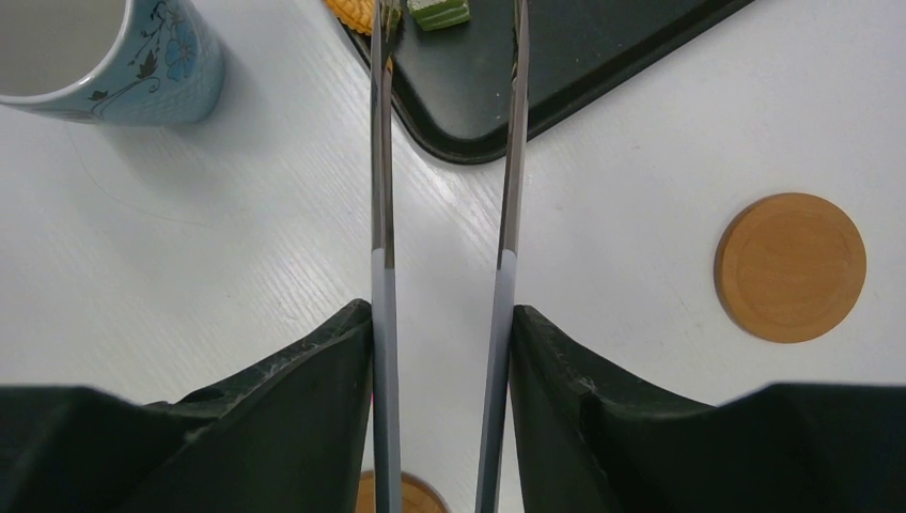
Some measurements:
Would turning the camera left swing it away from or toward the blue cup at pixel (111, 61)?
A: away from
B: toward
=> B
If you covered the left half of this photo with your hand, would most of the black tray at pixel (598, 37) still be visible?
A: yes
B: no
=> A
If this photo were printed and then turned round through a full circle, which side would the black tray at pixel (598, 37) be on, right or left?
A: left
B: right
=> B
